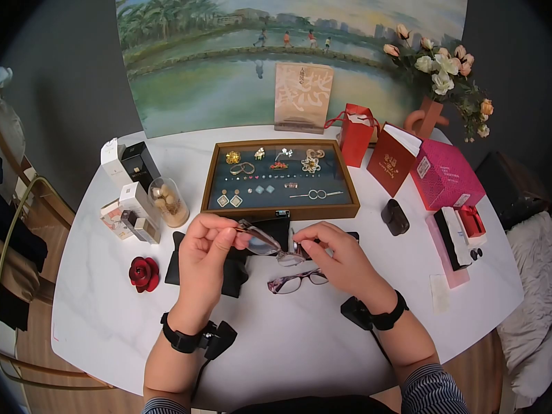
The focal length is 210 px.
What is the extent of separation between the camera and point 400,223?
1.407ft

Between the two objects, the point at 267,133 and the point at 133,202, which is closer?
the point at 133,202

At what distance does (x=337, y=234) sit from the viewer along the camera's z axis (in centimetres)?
26.5

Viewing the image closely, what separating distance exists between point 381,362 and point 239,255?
1.143 ft

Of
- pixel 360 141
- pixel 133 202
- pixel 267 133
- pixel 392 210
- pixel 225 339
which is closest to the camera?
pixel 225 339

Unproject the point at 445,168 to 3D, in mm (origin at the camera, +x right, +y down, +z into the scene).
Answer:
(474, -116, 452)

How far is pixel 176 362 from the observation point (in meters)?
0.209

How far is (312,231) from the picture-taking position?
279 mm

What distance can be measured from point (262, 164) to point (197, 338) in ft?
1.459

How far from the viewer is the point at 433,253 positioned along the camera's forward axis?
42.1cm

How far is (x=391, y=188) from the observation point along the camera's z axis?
0.519 m

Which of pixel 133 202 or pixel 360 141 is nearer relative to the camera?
pixel 133 202

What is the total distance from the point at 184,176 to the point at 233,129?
0.250 m

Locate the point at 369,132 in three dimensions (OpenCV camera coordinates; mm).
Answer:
(236, -193, 485)

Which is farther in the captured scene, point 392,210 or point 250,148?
point 250,148

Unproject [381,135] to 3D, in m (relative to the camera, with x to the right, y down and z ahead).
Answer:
(0.270, -0.188, 0.482)

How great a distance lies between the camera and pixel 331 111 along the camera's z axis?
2.230 ft

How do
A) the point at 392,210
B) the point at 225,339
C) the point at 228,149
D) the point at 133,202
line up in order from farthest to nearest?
the point at 228,149
the point at 392,210
the point at 133,202
the point at 225,339

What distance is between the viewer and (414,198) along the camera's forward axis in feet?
1.721

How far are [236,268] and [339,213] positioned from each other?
253mm

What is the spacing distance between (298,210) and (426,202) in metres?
0.385

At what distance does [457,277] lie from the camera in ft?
1.153

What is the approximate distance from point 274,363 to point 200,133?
70.2cm
